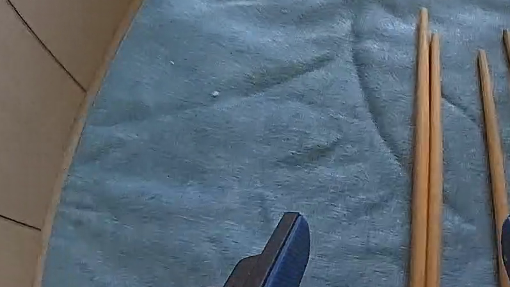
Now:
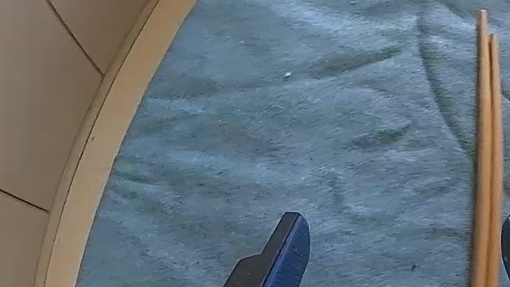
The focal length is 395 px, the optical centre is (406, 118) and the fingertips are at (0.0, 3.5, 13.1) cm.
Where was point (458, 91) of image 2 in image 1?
[393, 98]
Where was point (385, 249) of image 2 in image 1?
[315, 271]
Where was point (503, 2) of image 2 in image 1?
out of view
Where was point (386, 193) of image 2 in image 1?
[316, 212]
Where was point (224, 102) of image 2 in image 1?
[156, 126]
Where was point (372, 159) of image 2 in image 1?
[301, 177]
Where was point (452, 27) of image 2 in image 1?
[388, 29]
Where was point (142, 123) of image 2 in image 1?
[83, 151]
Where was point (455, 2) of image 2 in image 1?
[393, 1]
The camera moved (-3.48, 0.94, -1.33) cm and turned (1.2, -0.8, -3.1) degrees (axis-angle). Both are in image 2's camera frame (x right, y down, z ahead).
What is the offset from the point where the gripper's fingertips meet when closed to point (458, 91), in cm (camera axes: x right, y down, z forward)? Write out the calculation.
In image 1: (393, 98)
Lens distortion: small
Without the rotation = (393, 98) rotated by (-1.2, 0.8, 3.1) degrees = (399, 106)
Disparity in x = 399 − 458 = -59 px
Pixels from centre = 399 − 406 = -7 px
Depth = (focal length × move right − pixels from centre × move ahead) ÷ disparity = (395 × (-3.48) − (-7) × (-1.33)) ÷ (-59) = (-1374.6 − 9.31) ÷ (-59) = -1383.91 ÷ (-59) = 23.5 cm
Right of the camera = (x − centre x) × depth ÷ focal length = (458 − 406) × 23.5 ÷ 395 = 3.1 cm
Down from the camera = (y − centre y) × depth ÷ focal length = (91 − 118) × 23.5 ÷ 395 = -1.6 cm
From the fingertips = (right, down, depth) − fingertips = (3.1, -1.6, 23.5) − (0.0, 3.5, 13.1) = (3.1, -5.1, 10.4) cm
Between the fingers? no
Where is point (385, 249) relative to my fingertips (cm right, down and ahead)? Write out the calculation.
In image 1: (315, 271)
Lens distortion: too large to triangulate
Depth ≈ 18.9 cm
Right of the camera ≈ -1.1 cm
Down from the camera ≈ 6.5 cm
From the fingertips = (right, down, depth) − fingertips = (-1.1, 6.5, 18.9) − (0.0, 3.5, 13.1) = (-1.1, 3.0, 5.8) cm
Between the fingers? no
